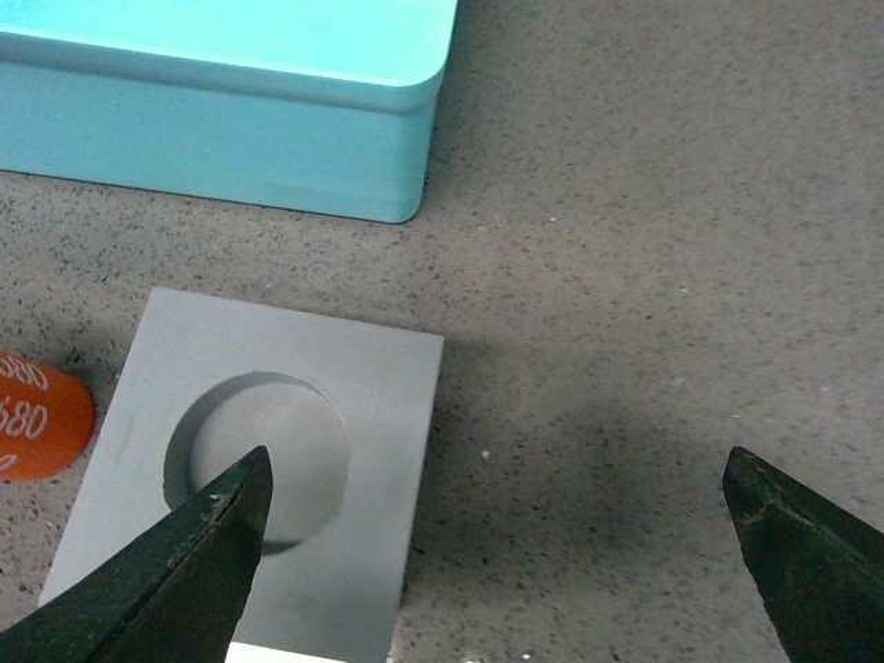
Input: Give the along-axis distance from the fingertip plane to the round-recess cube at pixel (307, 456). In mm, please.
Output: 44mm
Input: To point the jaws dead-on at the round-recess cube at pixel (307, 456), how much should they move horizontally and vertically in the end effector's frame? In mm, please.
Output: left 47mm, down 39mm
